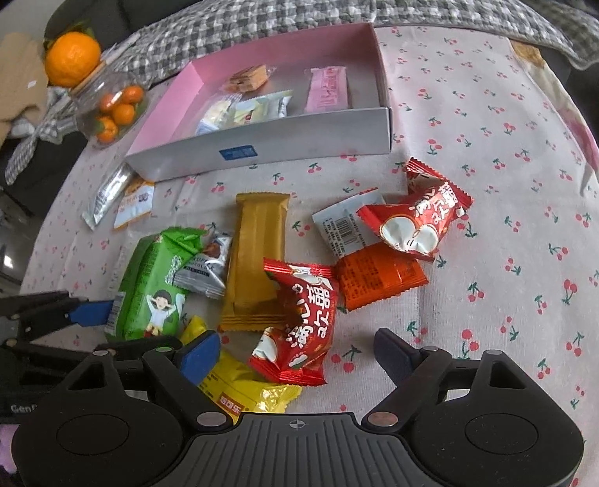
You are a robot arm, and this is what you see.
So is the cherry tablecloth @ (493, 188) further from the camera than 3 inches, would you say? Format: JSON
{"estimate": true}

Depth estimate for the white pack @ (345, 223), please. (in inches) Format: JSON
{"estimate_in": 7.2}

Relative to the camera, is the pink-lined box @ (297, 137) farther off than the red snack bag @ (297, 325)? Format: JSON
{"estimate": true}

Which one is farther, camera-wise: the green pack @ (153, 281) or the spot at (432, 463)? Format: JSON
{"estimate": "green pack @ (153, 281)"}

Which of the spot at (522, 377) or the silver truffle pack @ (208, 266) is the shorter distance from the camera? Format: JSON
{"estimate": "spot at (522, 377)"}

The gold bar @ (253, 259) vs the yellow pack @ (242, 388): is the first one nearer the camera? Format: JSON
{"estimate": false}

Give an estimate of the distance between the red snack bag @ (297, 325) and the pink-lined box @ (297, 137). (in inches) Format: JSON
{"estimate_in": 5.8}

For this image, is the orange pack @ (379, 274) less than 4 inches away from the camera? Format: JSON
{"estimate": false}

